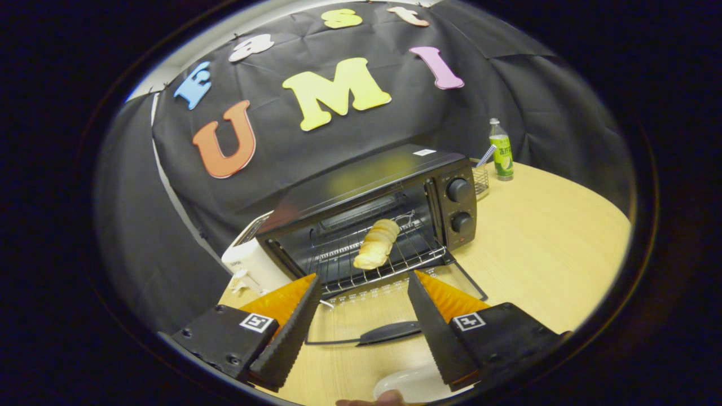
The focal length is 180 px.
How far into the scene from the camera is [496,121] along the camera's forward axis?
14.07 inches

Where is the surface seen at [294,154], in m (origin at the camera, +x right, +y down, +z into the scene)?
(-0.252, -0.227, 0.591)

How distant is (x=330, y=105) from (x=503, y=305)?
28.18 inches

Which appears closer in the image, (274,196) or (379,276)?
(379,276)

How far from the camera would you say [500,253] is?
253mm

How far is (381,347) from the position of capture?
19.1 centimetres

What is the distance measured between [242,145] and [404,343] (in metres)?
0.805

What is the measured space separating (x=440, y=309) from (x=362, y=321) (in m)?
0.216

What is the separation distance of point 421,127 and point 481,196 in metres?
0.379

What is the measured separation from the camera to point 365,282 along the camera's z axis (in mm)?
277

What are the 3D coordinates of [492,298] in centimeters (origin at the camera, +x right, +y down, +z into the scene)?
(18.5, 14.7, 19.0)

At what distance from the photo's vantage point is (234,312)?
0.063 meters

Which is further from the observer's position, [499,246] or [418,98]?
[418,98]

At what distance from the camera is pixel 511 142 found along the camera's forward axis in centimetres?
63.9

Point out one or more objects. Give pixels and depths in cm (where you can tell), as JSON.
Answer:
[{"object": "wire rack", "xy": [347, 272]}, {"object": "bottle", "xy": [501, 149], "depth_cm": 37.4}, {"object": "wooden table", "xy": [541, 248]}, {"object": "bread roll", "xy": [377, 244], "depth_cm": 27.0}, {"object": "toaster oven", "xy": [371, 208]}, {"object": "white appliance", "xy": [254, 262], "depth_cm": 28.3}]

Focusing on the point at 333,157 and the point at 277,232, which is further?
the point at 333,157

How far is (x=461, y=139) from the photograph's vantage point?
63.1 centimetres

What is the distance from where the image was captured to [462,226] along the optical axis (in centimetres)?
25.1
